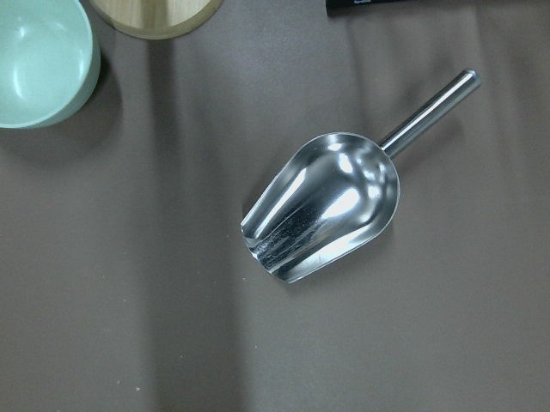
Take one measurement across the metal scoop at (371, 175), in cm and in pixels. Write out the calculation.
Actual size ≈ 7.8 cm
Endpoints: (345, 132), (393, 213)
Size in the image = √((393 - 345)² + (213 - 132)²) = 94 px
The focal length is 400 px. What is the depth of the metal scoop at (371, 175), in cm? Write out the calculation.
Distance from the camera = focal length · actual size / size in the image = 400 · 7.8 / 94 = 33.2 cm
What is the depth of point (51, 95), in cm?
37.7
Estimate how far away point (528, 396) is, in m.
0.352
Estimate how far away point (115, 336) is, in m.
0.372
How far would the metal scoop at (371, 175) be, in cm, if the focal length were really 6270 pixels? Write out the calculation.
Distance from the camera = focal length · actual size / size in the image = 6270 · 7.8 / 94 = 520.3 cm
